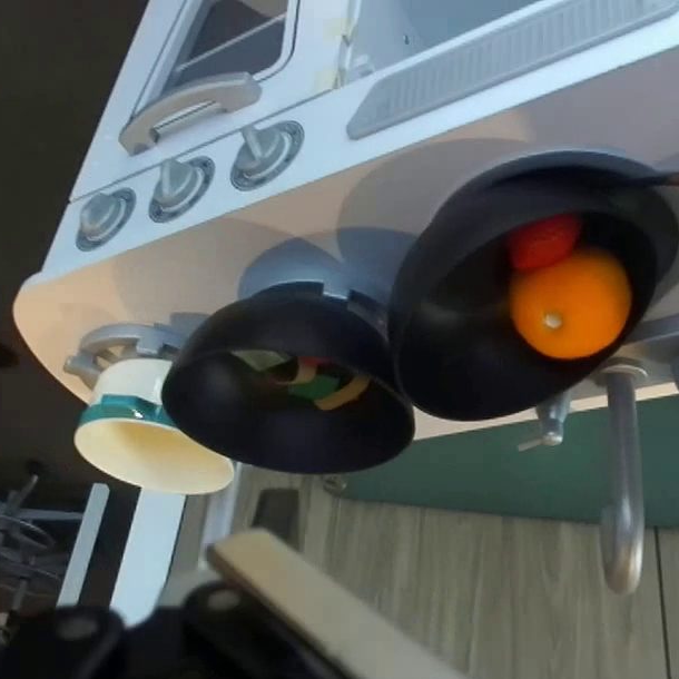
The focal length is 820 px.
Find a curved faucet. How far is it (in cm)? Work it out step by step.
Pixel: (625, 491)
Opposite edges: (622, 372), (622, 592)
Size in the image = 592 - 372 = 220 px
Real size ≈ 15.0 cm
Depth = focal length × real size / size in the image = 820 × 15.0 / 220 = 55.9 cm
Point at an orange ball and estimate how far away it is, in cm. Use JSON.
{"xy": [573, 303], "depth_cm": 49.1}
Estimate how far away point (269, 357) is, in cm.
55.3
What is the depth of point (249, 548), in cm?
12.2
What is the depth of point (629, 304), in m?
0.504
